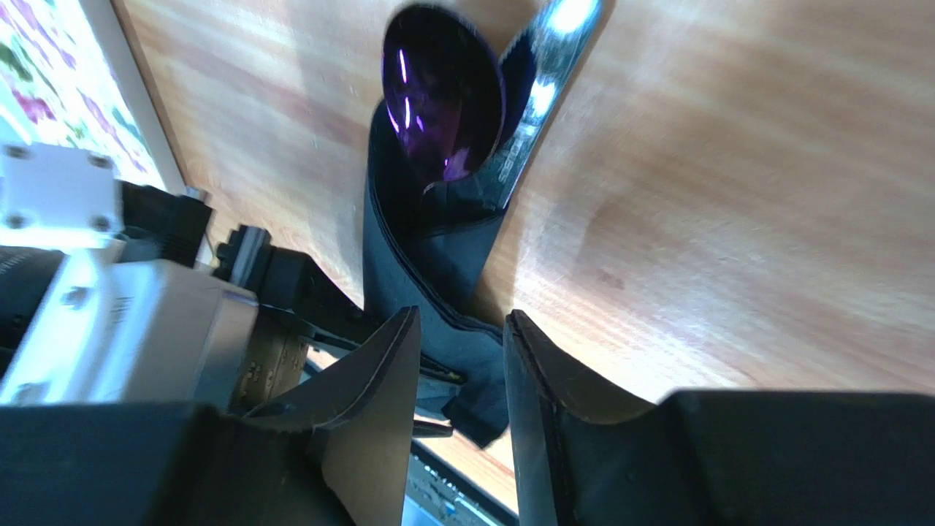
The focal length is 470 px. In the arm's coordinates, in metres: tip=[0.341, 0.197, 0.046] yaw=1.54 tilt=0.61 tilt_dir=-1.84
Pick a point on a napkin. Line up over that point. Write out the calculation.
Napkin: at (439, 275)
Spot straight below the gripper: (512, 257)
Offset right in the image ≈ -0.029 m
Offset up in the image ≈ -0.020 m
Image right, in the arm's axes = (cos(yaw), sin(yaw)) = (cos(1.54), sin(1.54)) = (0.031, 1.000)
Image up, in the arm's axes = (-sin(yaw), cos(yaw)) = (-1.000, 0.031)
Move = offset right · image right + offset up · image up = -0.029 · (0.031, 1.000) + (-0.020) · (-1.000, 0.031) = (0.019, -0.030) m
New position = tip + move = (0.341, 0.197) + (0.019, -0.030) = (0.360, 0.167) m
Distance to move = √(0.019² + (-0.030)²) = 0.036 m
Lined up before moving (within 0.02 m)? 0.036 ≥ 0.02, so no
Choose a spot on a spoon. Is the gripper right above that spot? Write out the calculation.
Spoon: at (442, 93)
Spot straight below the gripper: (512, 257)
Offset right in the image ≈ -0.016 m
Offset up in the image ≈ 0.064 m
Image right, in the arm's axes = (cos(yaw), sin(yaw)) = (cos(1.54), sin(1.54)) = (0.031, 1.000)
Image up, in the arm's axes = (-sin(yaw), cos(yaw)) = (-1.000, 0.031)
Move = offset right · image right + offset up · image up = -0.016 · (0.031, 1.000) + 0.064 · (-1.000, 0.031) = (-0.064, -0.014) m
New position = tip + move = (0.341, 0.197) + (-0.064, -0.014) = (0.277, 0.183) m
Distance to move = √((-0.064)² + (-0.014)²) = 0.066 m
Lined up (within 0.02 m)? 0.066 ≥ 0.02, so no
